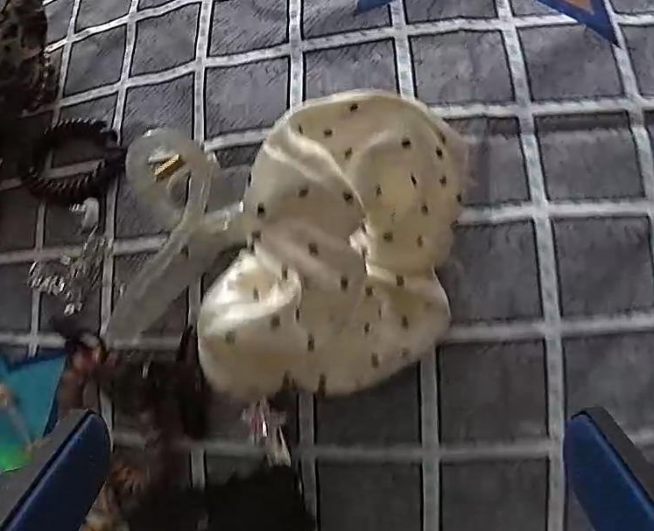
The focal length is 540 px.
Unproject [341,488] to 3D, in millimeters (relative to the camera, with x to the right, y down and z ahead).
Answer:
(5, 76, 172)

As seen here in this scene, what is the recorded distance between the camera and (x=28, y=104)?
222mm

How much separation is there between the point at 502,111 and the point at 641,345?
94 mm

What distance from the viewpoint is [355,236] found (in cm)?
14.1

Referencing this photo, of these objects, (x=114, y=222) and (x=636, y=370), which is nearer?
(x=636, y=370)

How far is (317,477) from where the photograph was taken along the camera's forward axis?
0.573ft

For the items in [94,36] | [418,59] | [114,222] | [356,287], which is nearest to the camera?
[356,287]

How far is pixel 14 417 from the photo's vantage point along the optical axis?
213 mm

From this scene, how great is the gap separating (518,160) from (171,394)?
0.147m

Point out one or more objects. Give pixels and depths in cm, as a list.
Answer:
- black clip (216, 513): 17.6 cm
- white dotted bow (338, 241): 13.4 cm

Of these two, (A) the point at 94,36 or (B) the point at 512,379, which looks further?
(A) the point at 94,36

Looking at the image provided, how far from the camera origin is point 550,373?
161 millimetres

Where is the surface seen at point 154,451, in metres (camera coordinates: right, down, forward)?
(-0.062, 0.067, 0.179)

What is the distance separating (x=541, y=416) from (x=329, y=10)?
0.175 meters

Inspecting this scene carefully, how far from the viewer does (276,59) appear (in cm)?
20.8

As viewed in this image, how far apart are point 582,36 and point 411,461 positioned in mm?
168

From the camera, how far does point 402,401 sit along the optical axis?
17.2 cm

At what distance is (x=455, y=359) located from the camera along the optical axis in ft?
0.556
